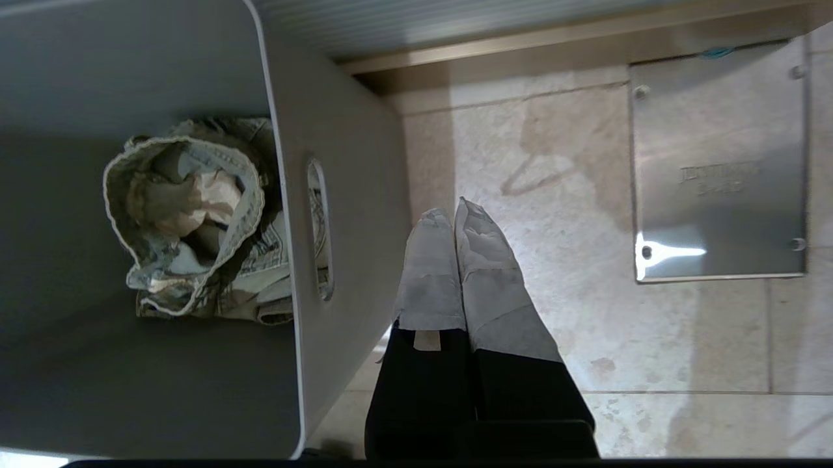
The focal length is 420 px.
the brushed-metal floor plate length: 225 mm
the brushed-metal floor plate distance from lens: 421 mm
